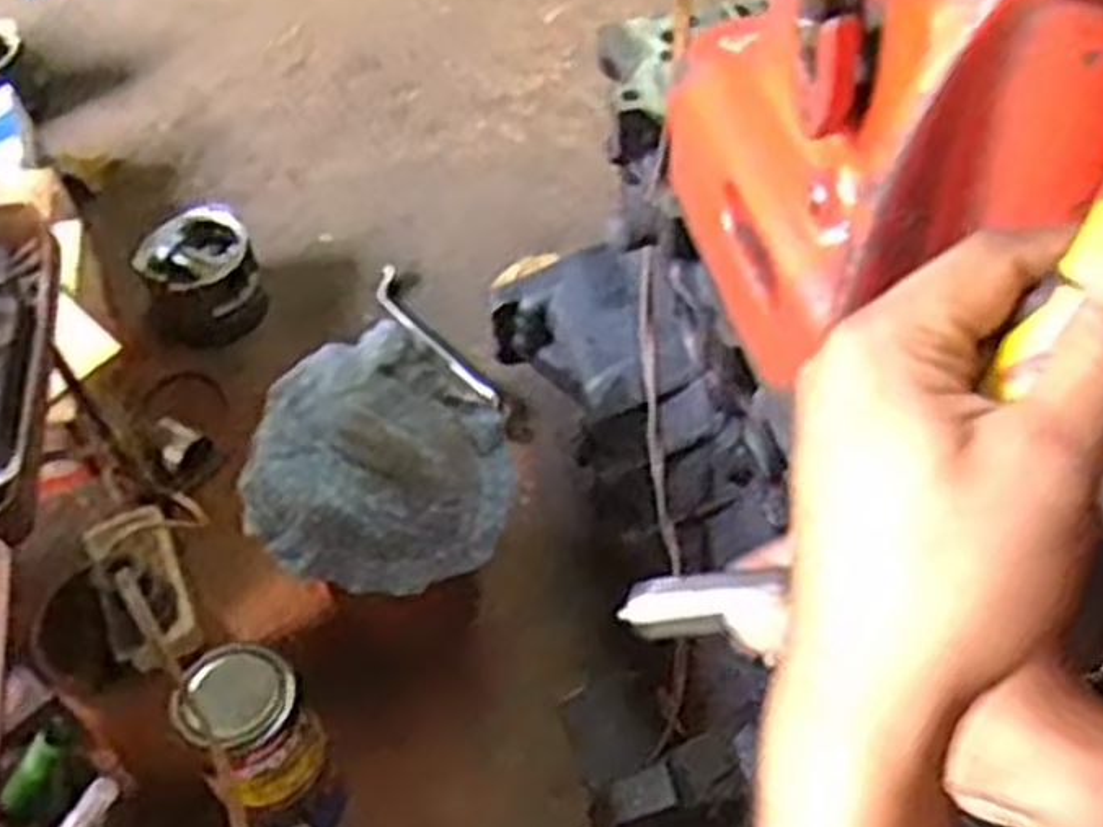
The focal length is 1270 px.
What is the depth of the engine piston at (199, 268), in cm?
111.6
